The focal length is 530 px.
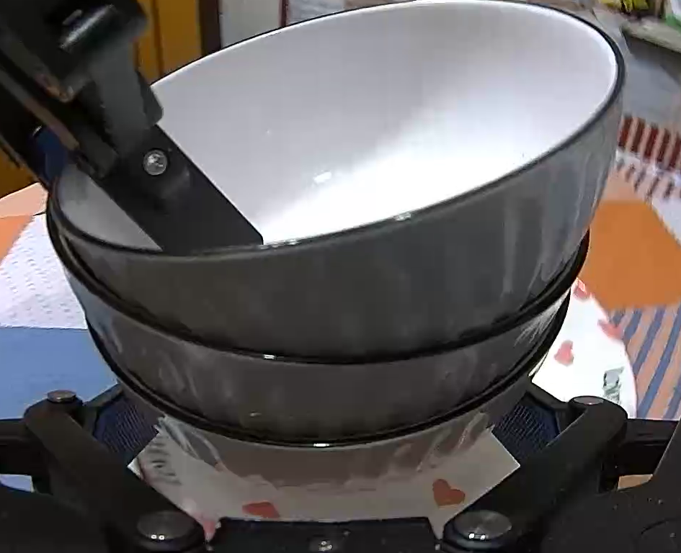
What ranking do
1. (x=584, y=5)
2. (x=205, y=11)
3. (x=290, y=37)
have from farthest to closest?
(x=584, y=5)
(x=205, y=11)
(x=290, y=37)

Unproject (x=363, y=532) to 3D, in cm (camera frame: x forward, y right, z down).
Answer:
(5.9, 0.3, 3.0)

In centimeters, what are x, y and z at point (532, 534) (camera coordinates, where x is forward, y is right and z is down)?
(5.7, 2.3, 3.1)

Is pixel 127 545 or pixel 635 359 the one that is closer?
pixel 127 545

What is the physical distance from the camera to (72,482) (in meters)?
0.064

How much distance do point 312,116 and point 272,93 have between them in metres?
0.014

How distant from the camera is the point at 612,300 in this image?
11.80 inches

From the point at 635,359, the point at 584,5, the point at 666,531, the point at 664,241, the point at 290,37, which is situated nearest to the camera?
the point at 666,531

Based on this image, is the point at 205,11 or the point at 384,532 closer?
the point at 384,532

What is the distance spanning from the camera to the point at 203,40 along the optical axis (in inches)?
25.66

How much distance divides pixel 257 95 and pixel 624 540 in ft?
0.470

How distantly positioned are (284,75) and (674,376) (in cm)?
25.0

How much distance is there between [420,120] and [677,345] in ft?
0.742

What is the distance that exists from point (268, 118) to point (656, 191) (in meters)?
0.399

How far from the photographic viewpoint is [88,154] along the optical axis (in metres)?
0.099

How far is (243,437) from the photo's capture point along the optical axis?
0.079 m

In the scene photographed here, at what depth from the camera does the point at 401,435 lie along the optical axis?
80 millimetres

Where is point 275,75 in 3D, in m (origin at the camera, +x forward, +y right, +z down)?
(0.152, -0.019, -0.060)

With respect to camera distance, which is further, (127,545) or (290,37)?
(290,37)

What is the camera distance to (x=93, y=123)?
9.8cm

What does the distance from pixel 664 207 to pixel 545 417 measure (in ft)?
1.246

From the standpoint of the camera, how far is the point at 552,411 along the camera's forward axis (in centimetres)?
10.1

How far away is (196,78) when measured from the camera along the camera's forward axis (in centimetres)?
14.6
